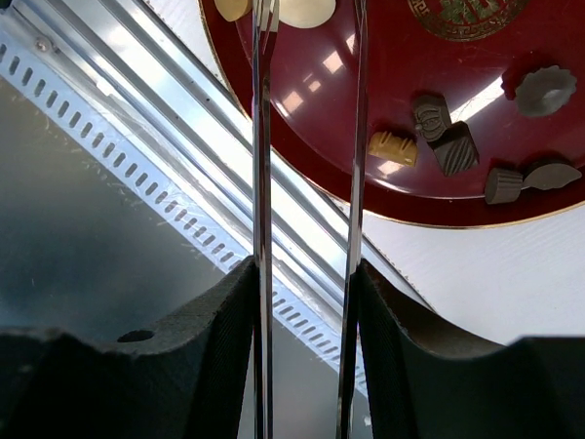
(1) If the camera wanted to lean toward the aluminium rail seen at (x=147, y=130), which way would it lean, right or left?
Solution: left
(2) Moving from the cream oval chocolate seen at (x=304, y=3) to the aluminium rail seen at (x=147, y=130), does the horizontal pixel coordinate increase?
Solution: no
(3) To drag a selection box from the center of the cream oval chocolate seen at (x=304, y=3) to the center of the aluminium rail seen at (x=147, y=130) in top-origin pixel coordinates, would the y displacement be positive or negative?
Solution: positive
